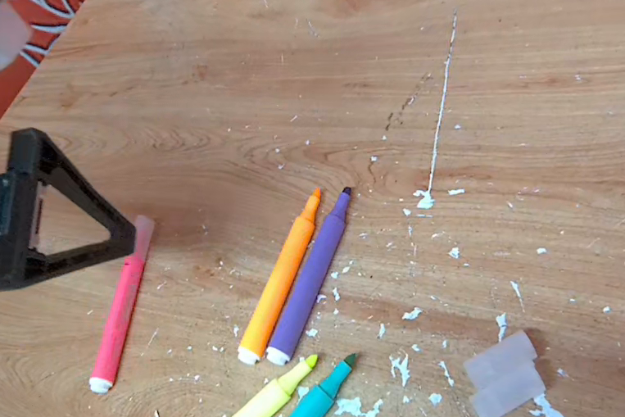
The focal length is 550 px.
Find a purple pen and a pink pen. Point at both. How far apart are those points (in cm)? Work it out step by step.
Purple pen: at (304, 294), depth: about 35.5 cm
Pink pen: at (113, 342), depth: about 39.9 cm
Difference in the image plane: about 14.6 cm
Depth difference = 39.9 - 35.5 = 4.4 cm
Distance = sqrt(difference in the image plane^2 + depth difference^2) = sqrt(14.6^2 + 4.4^2) = 15.2 cm
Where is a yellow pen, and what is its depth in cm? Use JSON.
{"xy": [265, 404], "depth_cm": 32.5}
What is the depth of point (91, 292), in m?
0.445
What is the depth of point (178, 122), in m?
0.520
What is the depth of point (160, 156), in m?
0.502
